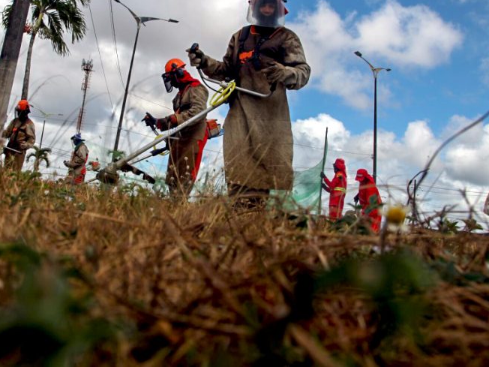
distance camera to the brush cutter at [214, 103] - 5.05 meters
the surface at [277, 48] depth - 5.03 meters
depth of the surface at [265, 126] - 4.97 meters
depth reading for the surface at [276, 110] - 5.00 meters
